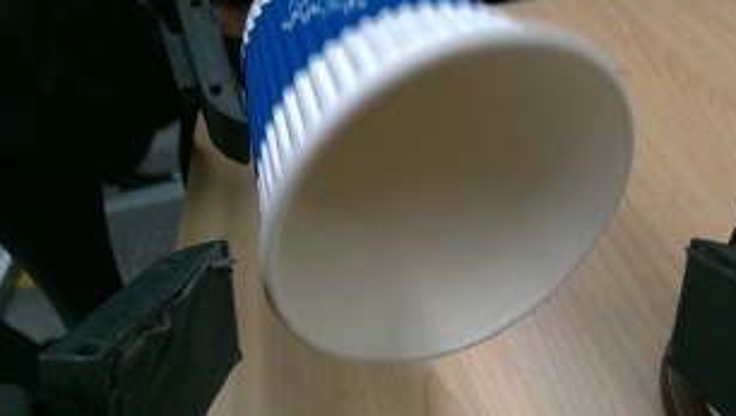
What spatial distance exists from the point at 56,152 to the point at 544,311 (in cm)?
31.5

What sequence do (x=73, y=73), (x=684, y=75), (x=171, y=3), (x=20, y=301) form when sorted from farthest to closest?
(x=20, y=301) → (x=684, y=75) → (x=73, y=73) → (x=171, y=3)

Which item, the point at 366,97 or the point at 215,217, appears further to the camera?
the point at 215,217

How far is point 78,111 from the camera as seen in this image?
0.327m

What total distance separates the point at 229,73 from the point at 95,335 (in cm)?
9.3

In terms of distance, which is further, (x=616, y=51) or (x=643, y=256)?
(x=616, y=51)

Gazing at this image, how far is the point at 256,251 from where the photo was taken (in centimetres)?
30.4

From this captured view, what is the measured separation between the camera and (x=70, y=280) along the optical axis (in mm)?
456

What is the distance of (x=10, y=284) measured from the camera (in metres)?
1.170

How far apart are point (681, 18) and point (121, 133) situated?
1.428 feet

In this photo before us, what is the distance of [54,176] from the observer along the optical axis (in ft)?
1.231

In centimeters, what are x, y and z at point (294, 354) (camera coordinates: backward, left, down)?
(-24.8, 3.4, 7.0)

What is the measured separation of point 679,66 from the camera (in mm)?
369

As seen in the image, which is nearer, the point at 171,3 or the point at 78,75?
the point at 171,3

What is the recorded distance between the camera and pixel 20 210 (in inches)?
15.71

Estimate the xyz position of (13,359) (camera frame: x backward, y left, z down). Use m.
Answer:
(-0.273, 0.178, 0.077)

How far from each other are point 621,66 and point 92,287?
0.469m

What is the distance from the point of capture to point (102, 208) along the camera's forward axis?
17.56 inches

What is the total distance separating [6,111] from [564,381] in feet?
1.145

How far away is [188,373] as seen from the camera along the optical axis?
73 mm

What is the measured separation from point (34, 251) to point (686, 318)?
1.534ft

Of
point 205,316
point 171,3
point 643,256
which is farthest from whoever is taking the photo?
point 643,256

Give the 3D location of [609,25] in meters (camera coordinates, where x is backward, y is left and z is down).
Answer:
(-0.428, -0.203, -0.153)
